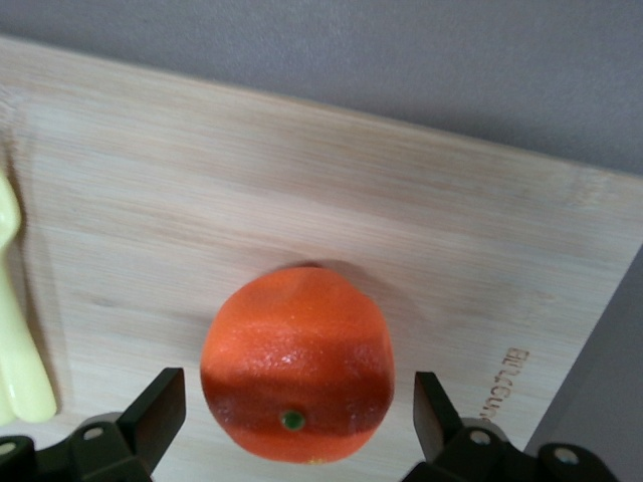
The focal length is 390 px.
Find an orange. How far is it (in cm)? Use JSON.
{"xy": [297, 374], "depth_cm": 12.7}
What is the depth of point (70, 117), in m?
0.15
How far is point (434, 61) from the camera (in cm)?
14.9
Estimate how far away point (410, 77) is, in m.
0.15
